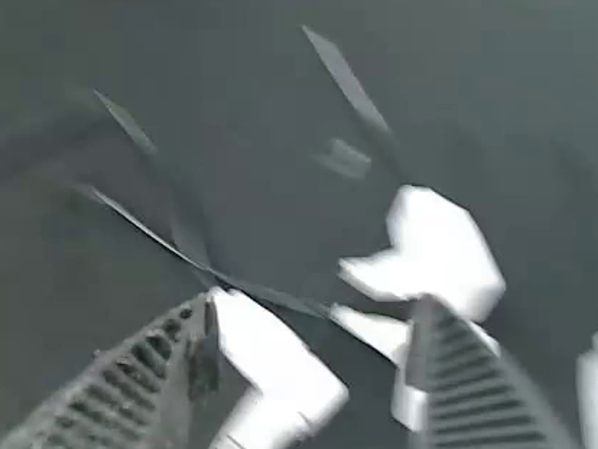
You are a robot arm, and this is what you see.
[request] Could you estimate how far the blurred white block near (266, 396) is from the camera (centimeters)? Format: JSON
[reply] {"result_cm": 28.3}
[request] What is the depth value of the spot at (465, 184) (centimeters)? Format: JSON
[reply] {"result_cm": 35.4}
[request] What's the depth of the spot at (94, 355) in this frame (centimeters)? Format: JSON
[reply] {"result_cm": 28.1}
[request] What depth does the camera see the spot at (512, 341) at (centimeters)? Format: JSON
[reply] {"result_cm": 32.1}
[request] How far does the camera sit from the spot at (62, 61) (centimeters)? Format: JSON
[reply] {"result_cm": 33.9}
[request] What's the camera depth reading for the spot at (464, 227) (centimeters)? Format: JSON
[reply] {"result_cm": 31.2}
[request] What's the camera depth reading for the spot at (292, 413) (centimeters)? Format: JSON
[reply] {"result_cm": 28.2}
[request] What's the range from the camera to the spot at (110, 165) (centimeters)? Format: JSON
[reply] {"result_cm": 32.0}
